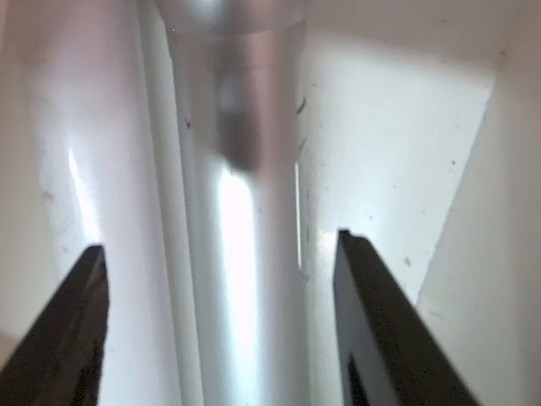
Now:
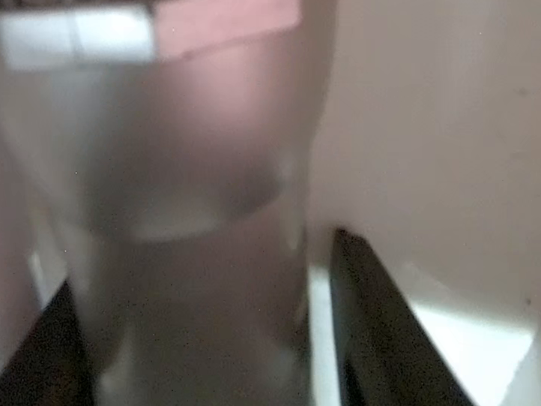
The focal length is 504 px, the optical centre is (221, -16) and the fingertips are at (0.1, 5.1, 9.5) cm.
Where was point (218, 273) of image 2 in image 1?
[257, 60]
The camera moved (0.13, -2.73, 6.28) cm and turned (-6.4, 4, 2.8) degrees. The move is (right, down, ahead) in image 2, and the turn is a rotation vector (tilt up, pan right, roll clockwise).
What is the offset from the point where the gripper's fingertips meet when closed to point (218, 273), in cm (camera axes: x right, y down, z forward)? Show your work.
In image 1: (257, 60)
Lens distortion: small
With the camera's turn undone = (257, 60) rotated by (6.4, -4, -2.8) degrees = (224, 2)
Parallax in y = 2 − 273 = -271 px
Pixels from centre = 2 − (-16) = 18 px
Depth = (focal length × move down − pixels from centre × move ahead) / parallax = (504 × (-2.73) − 18 × 6.28) / (-271) = (-1375.92 − 113.04) / (-271) = -1488.96 / (-271) = 5.5 cm
Right of the camera ≈ 0.0 cm
Down from the camera ≈ 2.9 cm
From the fingertips = (right, down, depth) − fingertips = (0.0, 2.9, 5.5) − (0.1, 5.1, 9.5) = (-0.1, -2.2, -4.0) cm
Between the fingers? no
